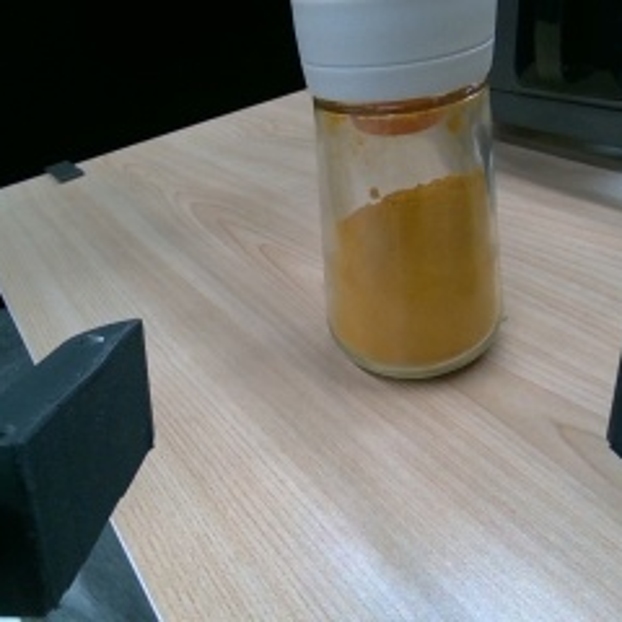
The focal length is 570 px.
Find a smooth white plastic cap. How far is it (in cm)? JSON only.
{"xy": [390, 50], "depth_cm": 14.2}
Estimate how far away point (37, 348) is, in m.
0.252
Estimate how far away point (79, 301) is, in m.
0.281
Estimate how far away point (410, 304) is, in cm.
18.6
